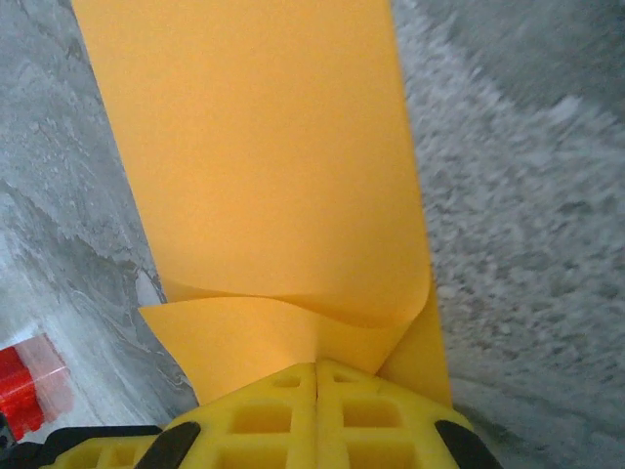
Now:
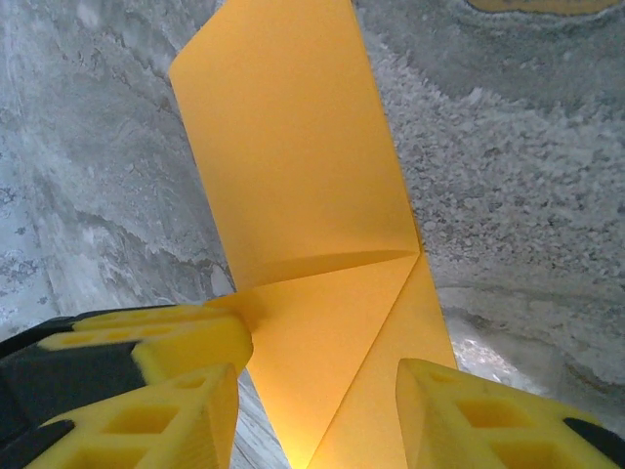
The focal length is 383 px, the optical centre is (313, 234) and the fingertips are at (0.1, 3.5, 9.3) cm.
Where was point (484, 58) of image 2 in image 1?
[599, 46]
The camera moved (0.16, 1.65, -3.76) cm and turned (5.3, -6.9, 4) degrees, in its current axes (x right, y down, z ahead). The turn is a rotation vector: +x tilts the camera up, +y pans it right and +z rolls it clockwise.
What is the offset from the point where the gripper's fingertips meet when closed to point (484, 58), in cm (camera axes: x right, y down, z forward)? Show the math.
Same point in image 1: (599, 46)
Lens distortion: small
Corrected for the turn = (599, 46) rotated by (-5.3, 6.9, -4) degrees = (649, 50)
Disparity in x = 649 - 484 = 165 px
Pixels from centre = 649 - 313 = 336 px
Depth = (focal length × move right - pixels from centre × move ahead) / disparity = (383 × 0.16 - 336 × (-3.76)) / 165 = (61.28 - (-1263.36)) / 165 = 1324.64 / 165 = 8.0 cm
Right of the camera = (x - centre x) × depth / focal length = (484 - 313) × 8.0 / 383 = 3.6 cm
Down from the camera = (y - centre y) × depth / focal length = (58 - 234) × 8.0 / 383 = -3.7 cm
Offset = (right, down, depth) - fingertips = (3.6, -3.7, 8.0) - (0.1, 3.5, 9.3) = (3.5, -7.2, -1.3) cm
Between the fingers? no
